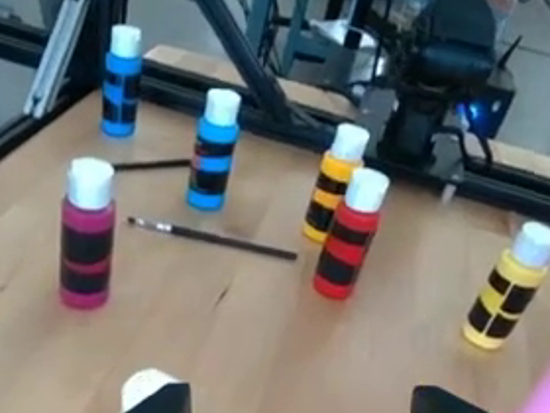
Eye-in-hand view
Q1. I'm curious how wide the pink black-banded bottle @ (87, 231) is. Answer in a sentence.
A1. I'd say 31 mm.

